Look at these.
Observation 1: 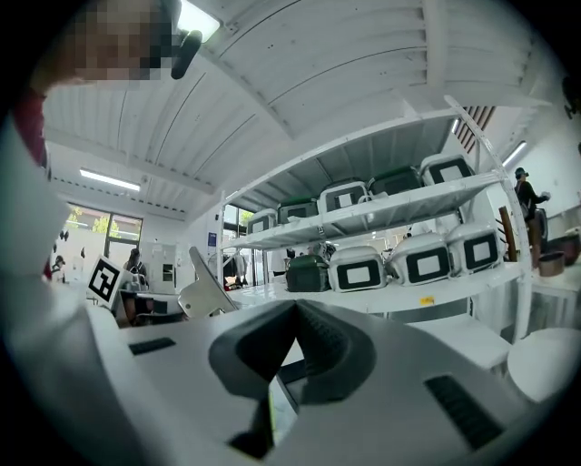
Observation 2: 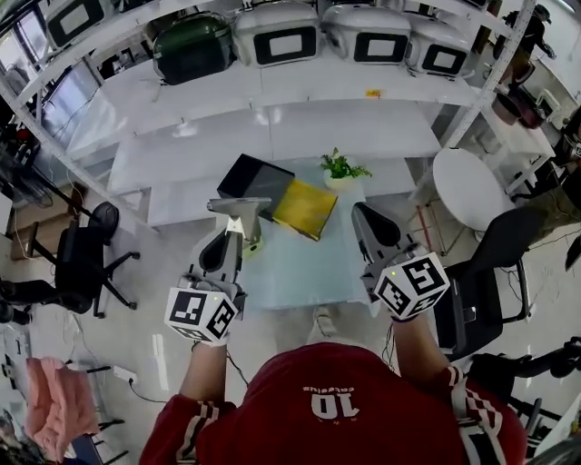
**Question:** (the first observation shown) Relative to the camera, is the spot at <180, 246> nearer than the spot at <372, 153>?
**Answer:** No

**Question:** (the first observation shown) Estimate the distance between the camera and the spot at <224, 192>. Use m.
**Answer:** 1.28

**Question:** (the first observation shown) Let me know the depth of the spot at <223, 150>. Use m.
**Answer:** 1.76

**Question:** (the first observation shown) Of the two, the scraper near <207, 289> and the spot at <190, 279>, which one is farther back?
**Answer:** spot at <190, 279>

